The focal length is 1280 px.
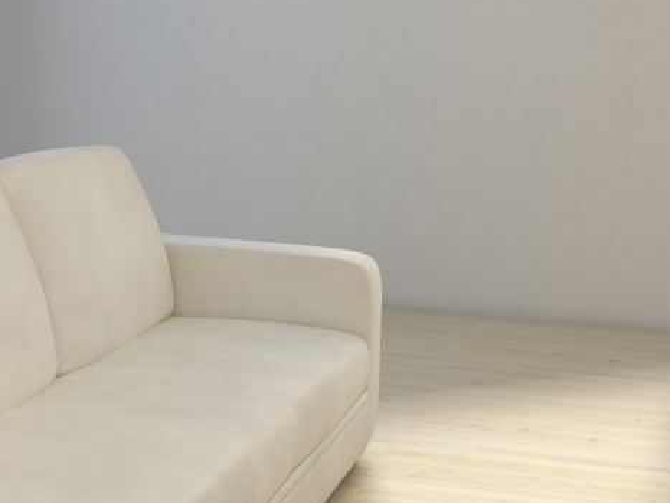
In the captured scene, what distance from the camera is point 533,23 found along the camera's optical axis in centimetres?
498

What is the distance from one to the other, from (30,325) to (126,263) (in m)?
0.50

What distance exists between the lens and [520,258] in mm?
5160

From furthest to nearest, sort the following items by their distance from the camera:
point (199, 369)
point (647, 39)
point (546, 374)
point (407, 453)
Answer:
1. point (647, 39)
2. point (546, 374)
3. point (407, 453)
4. point (199, 369)

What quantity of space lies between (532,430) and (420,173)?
1.65m

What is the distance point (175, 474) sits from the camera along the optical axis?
239cm

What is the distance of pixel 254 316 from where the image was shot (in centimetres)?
355

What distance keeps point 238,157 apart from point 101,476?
3151 millimetres

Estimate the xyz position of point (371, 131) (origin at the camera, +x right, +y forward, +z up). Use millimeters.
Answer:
(149, 5237, 490)

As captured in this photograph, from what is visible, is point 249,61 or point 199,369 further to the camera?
point 249,61

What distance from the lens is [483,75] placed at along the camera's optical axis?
5.07m

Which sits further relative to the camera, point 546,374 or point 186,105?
point 186,105

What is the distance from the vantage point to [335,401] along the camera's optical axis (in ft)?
10.2

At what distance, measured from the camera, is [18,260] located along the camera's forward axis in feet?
9.34

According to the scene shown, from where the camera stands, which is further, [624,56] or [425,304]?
[425,304]

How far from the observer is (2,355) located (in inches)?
106

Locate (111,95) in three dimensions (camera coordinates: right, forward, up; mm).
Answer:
(-944, 5522, 662)

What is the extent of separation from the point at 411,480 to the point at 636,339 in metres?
1.81

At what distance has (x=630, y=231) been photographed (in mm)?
5015

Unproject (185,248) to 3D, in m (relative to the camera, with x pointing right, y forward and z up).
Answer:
(-0.41, 3.58, 0.01)

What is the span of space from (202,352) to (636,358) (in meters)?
2.06

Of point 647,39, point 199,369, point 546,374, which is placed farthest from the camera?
point 647,39

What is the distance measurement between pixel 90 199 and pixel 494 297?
7.83ft
